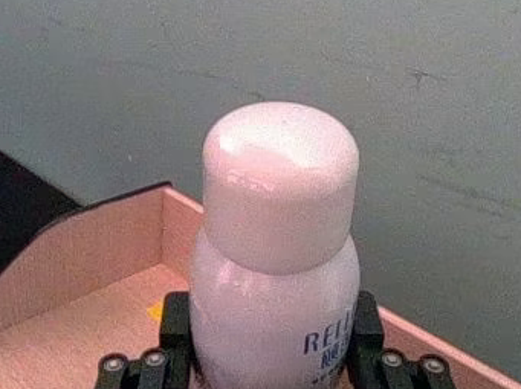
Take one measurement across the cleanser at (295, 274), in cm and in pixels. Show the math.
Real size: about 3.8 cm
Endpoints: (191, 273), (359, 275)
Size in pixels = sqrt((359 - 191)^2 + (275 - 273)^2) = 168 px
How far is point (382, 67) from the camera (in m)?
0.355
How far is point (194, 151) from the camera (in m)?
0.493
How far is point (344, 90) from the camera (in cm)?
37.8
